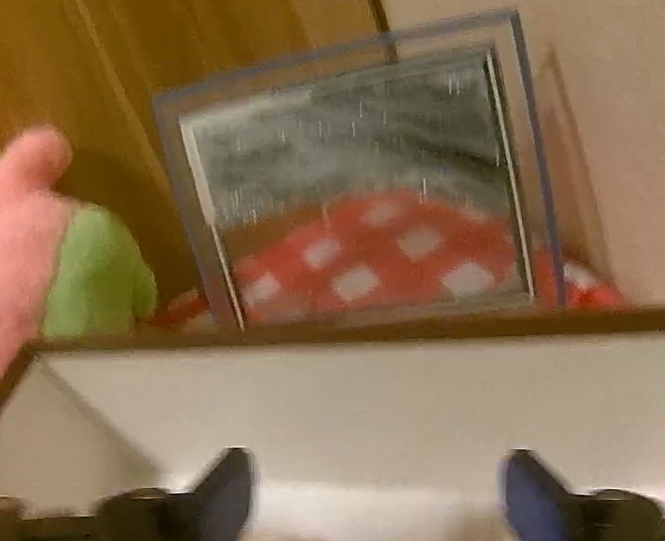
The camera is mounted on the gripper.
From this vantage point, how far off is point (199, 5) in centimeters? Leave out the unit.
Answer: 44.7
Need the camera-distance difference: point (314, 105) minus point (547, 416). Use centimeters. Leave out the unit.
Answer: 10.5
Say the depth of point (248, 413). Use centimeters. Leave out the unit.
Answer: 31.4
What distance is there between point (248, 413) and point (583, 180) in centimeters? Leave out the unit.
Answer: 23.2
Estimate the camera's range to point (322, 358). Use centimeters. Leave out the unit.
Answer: 27.0
